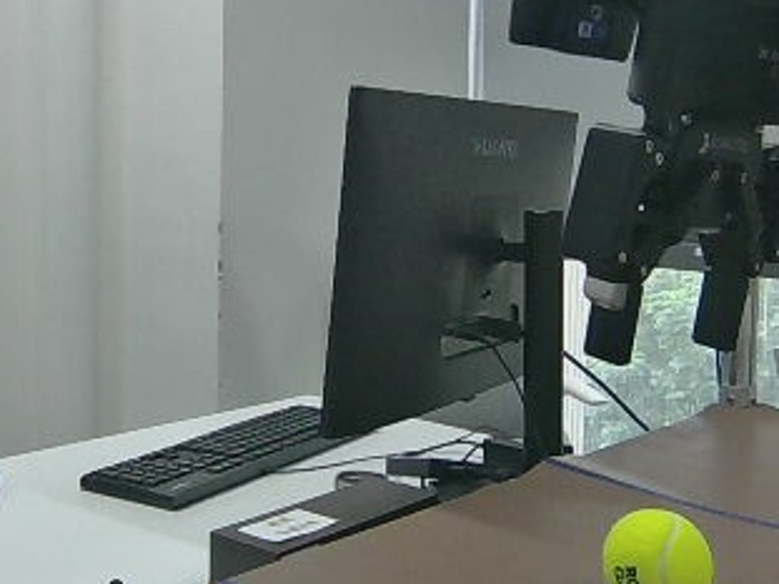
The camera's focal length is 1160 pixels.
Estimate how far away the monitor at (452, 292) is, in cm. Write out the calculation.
Physical size ≈ 31.2 cm
Edge pixels: (442, 406), (470, 102)
Size in pixels = sqrt((470 - 442)^2 + (406 - 102)^2) = 305 px
Depth = focal length * physical size / size in pixels = 1160 * 31.2 / 305 = 118.7 cm
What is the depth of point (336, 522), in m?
1.021
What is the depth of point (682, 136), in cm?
50.2
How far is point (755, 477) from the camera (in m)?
1.055
